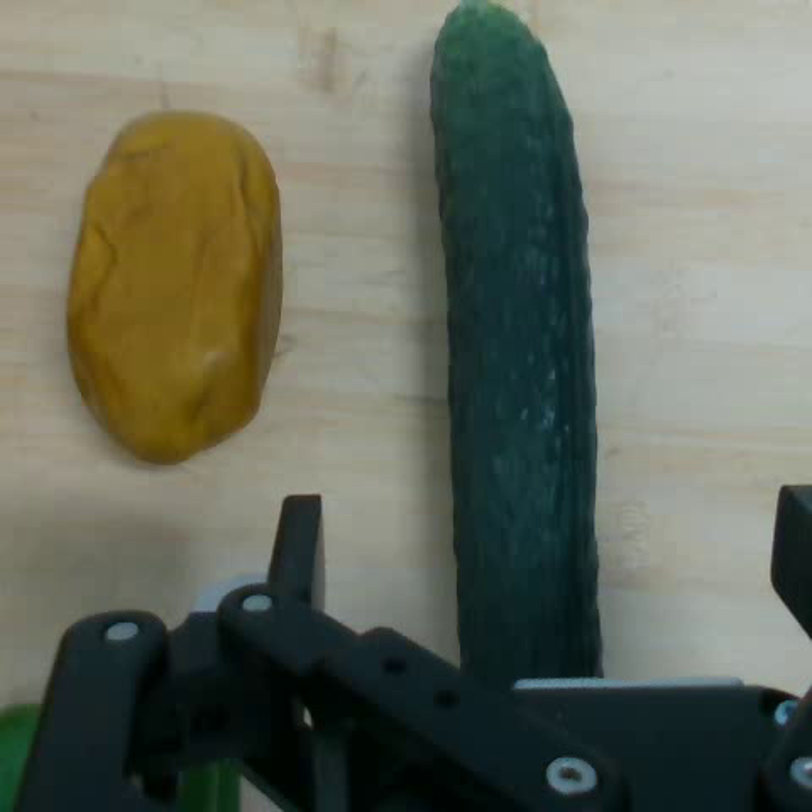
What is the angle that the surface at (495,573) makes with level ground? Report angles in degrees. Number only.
23
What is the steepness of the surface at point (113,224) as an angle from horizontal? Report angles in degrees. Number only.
1
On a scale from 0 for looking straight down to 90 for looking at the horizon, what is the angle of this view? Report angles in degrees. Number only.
17
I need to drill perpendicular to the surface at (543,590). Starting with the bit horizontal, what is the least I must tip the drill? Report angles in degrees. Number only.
82
